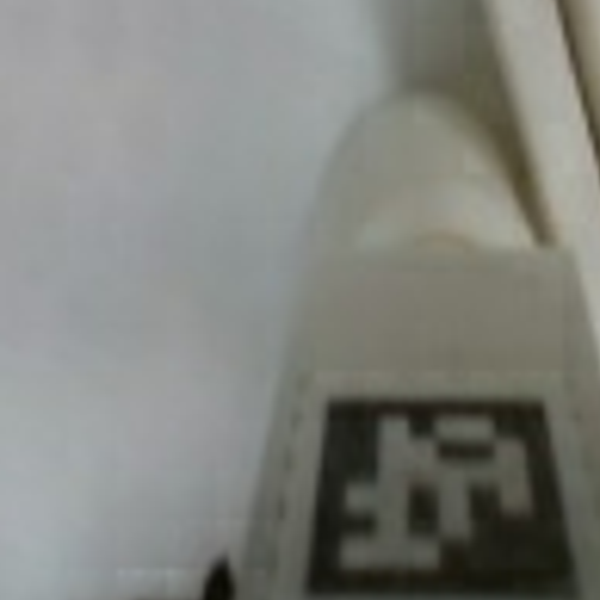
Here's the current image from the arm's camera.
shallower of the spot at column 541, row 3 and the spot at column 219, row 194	The spot at column 541, row 3
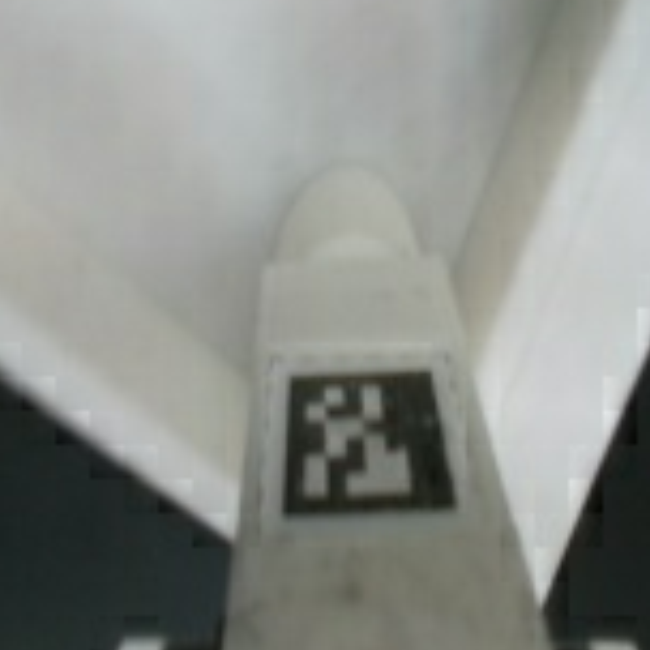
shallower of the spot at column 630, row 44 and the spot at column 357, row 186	The spot at column 630, row 44
